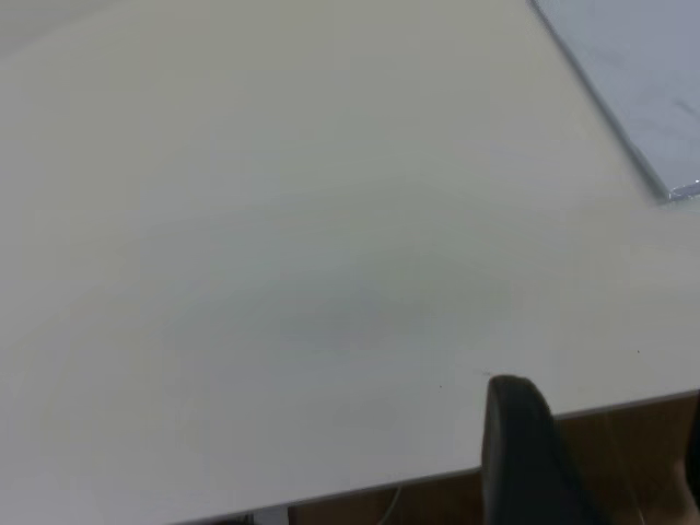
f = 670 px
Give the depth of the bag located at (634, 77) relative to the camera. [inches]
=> 22.3 in
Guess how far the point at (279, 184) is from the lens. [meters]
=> 0.550 m
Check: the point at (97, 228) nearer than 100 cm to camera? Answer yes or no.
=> Yes
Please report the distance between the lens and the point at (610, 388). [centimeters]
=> 46.5 cm
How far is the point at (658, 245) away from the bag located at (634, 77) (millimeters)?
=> 155 mm
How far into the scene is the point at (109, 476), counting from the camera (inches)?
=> 18.3 in
